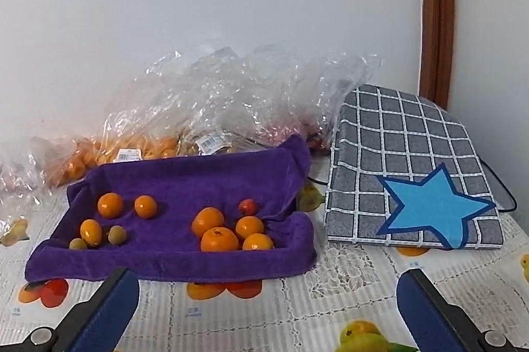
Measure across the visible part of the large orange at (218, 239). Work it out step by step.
Actual size ≈ 4.0 cm
Opposite edges: (201, 239), (237, 239)
Size in pixels = 237 - 201 = 36 px
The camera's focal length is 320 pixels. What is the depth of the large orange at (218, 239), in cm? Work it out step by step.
Depth = focal length × actual size / size in pixels = 320 × 4.0 / 36 = 35.6 cm
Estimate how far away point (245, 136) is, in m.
0.522
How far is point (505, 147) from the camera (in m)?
0.454
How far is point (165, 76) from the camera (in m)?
0.541
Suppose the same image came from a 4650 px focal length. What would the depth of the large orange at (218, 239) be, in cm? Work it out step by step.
Depth = focal length × actual size / size in pixels = 4650 × 4.0 / 36 = 516.7 cm
